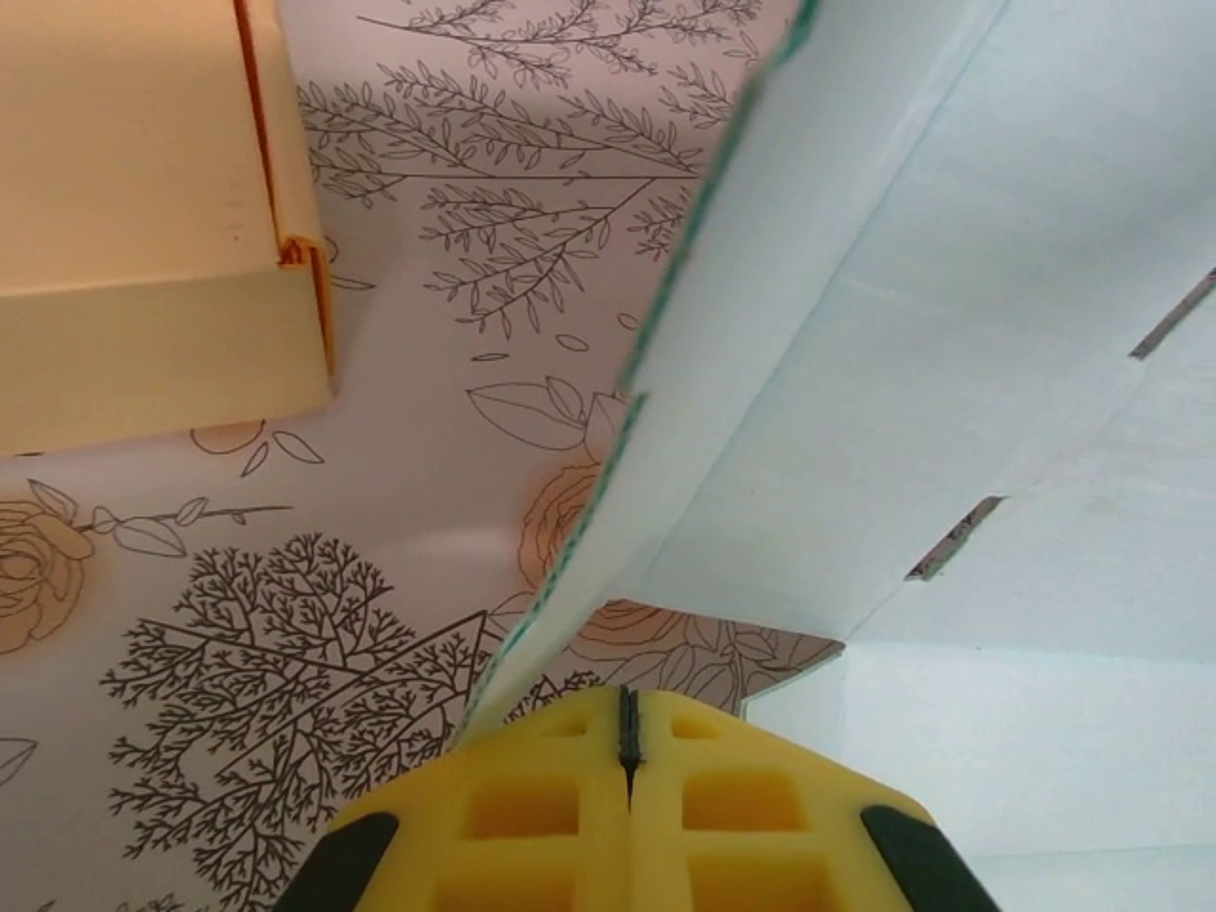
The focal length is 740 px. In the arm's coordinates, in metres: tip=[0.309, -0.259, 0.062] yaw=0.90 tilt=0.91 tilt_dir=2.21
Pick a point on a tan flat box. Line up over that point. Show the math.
Tan flat box: at (133, 247)
Where the gripper would land: (548, 744)
Gap right in the picture ~ -0.070 m
Gap up in the picture ~ 0.061 m
Picture right, in the arm's axes = (cos(yaw), sin(yaw)) = (cos(0.90), sin(0.90)) = (0.622, 0.783)
Picture up, in the arm's axes = (-sin(yaw), cos(yaw)) = (-0.783, 0.622)
Move = gap right * picture right + gap up * picture up = -0.070 * (0.622, 0.783) + 0.061 * (-0.783, 0.622) = (-0.091, -0.017) m
New position = tip + move = (0.309, -0.259) + (-0.091, -0.017) = (0.218, -0.276) m
Length of the move = sqrt((-0.091)**2 + (-0.017)**2) = 0.093 m
Lined up before the move (within 0.02 m)? 0.093 >= 0.02, so no
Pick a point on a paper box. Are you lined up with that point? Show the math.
Paper box: at (912, 361)
Where the gripper would land: (548, 744)
Gap right in the picture ~ 0.021 m
Gap up in the picture ~ 0.036 m
Picture right, in the arm's axes = (cos(yaw), sin(yaw)) = (cos(0.90), sin(0.90)) = (0.622, 0.783)
Picture up, in the arm's axes = (-sin(yaw), cos(yaw)) = (-0.783, 0.622)
Move = gap right * picture right + gap up * picture up = 0.021 * (0.622, 0.783) + 0.036 * (-0.783, 0.622) = (-0.015, 0.039) m
New position = tip + move = (0.309, -0.259) + (-0.015, 0.039) = (0.294, -0.220) m
Length of the move = sqrt((-0.015)**2 + 0.039**2) = 0.042 m
Lined up (within 0.02 m)? 0.042 >= 0.02, so no
